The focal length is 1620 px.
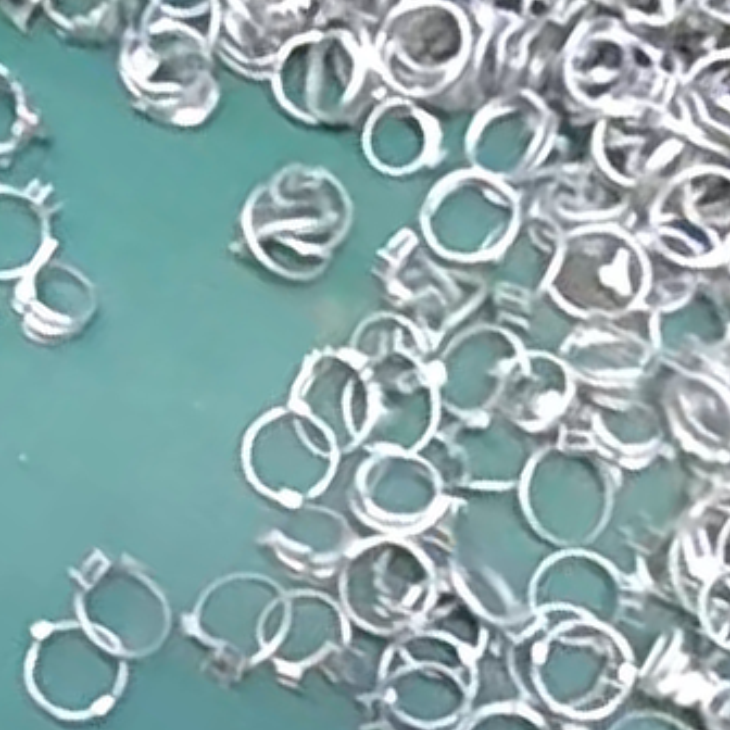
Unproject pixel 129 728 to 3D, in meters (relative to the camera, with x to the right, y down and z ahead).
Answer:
(-0.047, 0.072, 0.315)

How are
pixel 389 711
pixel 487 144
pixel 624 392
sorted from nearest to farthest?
pixel 389 711, pixel 624 392, pixel 487 144

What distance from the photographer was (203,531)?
1.088ft

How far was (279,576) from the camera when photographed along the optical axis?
329 mm

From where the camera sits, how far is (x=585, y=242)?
363 millimetres

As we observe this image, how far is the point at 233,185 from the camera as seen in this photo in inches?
14.50

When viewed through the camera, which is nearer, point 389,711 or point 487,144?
point 389,711

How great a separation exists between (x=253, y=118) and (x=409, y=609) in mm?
121

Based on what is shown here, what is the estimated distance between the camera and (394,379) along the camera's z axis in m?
0.347

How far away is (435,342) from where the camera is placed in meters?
0.348

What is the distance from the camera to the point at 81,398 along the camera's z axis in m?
0.344

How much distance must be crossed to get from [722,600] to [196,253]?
135mm

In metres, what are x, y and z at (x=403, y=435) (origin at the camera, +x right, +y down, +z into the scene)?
(0.008, 0.015, 0.344)

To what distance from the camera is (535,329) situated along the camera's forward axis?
1.179ft

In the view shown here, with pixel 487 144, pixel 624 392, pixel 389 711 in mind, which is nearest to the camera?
pixel 389 711

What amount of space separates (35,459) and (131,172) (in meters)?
0.072

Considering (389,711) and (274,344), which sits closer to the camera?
(389,711)

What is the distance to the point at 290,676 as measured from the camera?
0.320 m

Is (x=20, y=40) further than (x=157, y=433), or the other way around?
(x=20, y=40)

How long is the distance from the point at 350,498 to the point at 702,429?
0.075 meters

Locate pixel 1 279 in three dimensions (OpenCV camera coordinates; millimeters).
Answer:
(-79, -19, 348)

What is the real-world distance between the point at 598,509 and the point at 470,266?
61 millimetres

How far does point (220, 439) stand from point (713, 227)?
4.64 inches
